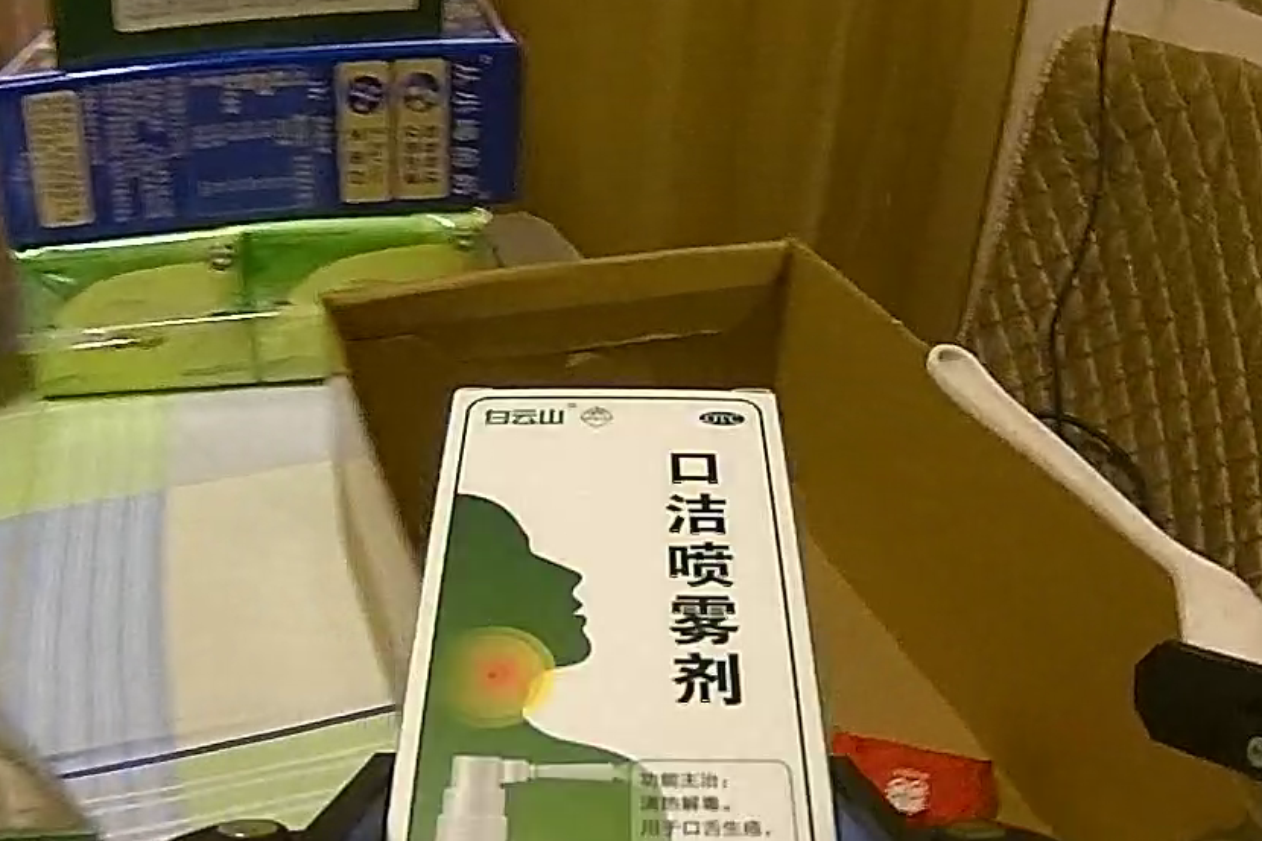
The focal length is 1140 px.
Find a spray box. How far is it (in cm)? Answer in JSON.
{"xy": [608, 837], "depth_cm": 12.5}
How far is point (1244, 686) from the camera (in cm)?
16.4
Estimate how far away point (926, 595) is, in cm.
44.0
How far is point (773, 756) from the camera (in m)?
0.133
